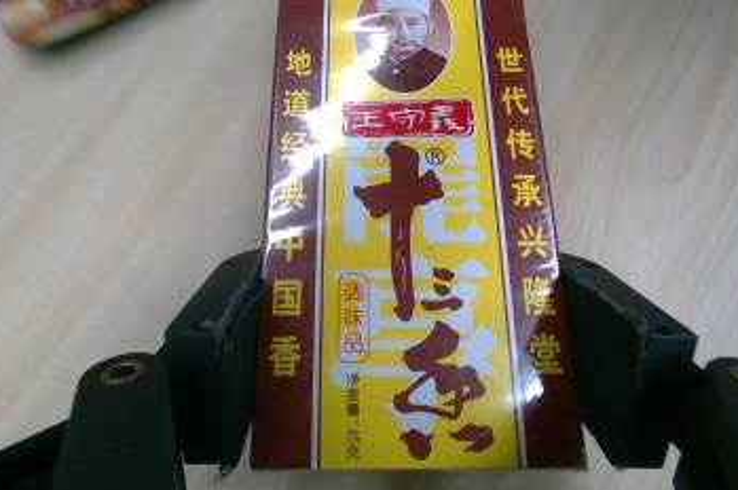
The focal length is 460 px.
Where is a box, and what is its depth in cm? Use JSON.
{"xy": [413, 351], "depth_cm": 7.5}
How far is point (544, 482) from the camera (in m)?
0.097
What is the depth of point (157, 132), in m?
0.129
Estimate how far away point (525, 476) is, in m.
0.097
